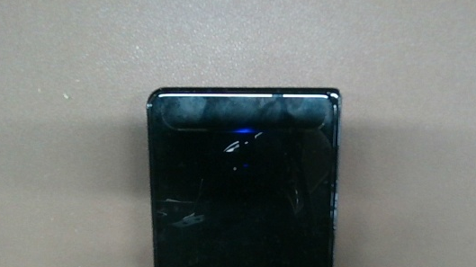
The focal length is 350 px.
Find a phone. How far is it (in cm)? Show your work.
Location: (244, 237)
Endpoints: (153, 234), (333, 234)
Size in pixels = 333 - 153 = 180 px
Physical size ≈ 6.6 cm
Distance = focal length × physical size / size in pixels = 350 × 6.6 / 180 = 12.8 cm
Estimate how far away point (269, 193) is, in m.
0.12
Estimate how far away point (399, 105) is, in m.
0.14
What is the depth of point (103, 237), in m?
0.14
